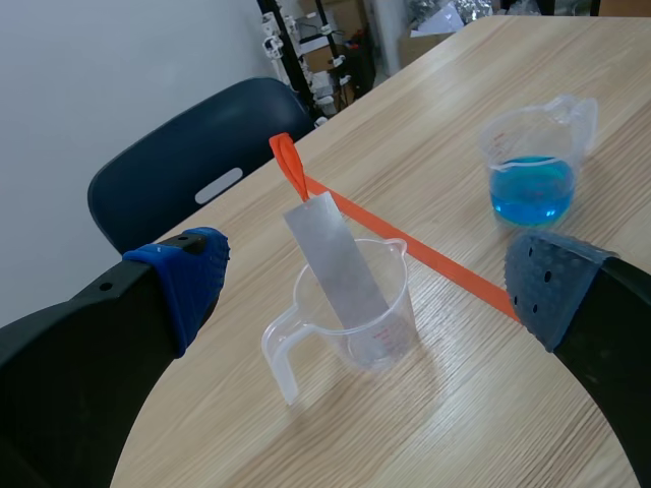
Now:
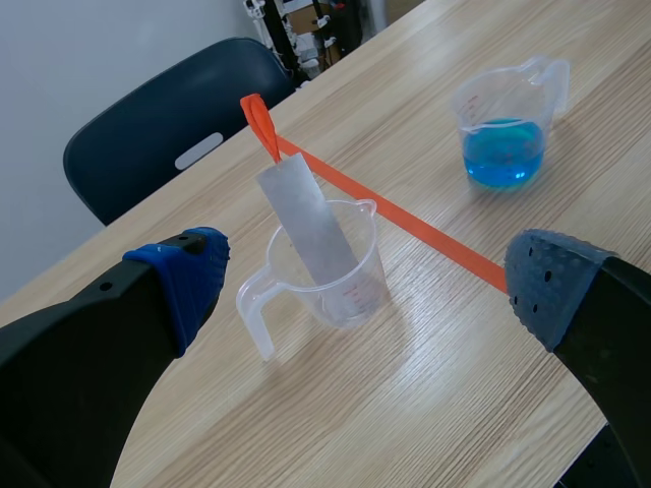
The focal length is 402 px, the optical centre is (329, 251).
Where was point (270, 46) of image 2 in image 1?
[287, 84]
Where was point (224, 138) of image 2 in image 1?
[244, 174]
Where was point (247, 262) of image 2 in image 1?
[269, 300]
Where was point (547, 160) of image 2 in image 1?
[577, 197]
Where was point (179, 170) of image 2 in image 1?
[199, 204]
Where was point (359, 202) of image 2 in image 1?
[388, 242]
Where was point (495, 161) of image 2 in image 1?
[525, 199]
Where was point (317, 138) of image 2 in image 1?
[339, 175]
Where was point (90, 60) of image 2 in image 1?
[116, 99]
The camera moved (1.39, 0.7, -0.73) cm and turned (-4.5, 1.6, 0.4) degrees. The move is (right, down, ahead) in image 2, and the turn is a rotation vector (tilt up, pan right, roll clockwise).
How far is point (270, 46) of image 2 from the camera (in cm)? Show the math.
Match in image 1: (287, 84)
Lens distortion: small
With the camera's turn undone = (287, 84) rotated by (4.5, -1.6, -0.4) degrees = (273, 45)
Shift in x = 273 - 270 = 3 px, too small to triangulate
Estimated depth ≈ 183.8 cm
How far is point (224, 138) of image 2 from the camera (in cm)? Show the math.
Match in image 1: (244, 174)
Lens distortion: small
With the camera's turn undone = (244, 174) rotated by (4.5, -1.6, -0.4) degrees = (230, 141)
Shift in x = 230 - 224 = 6 px, too small to triangulate
Estimated depth ≈ 80.0 cm
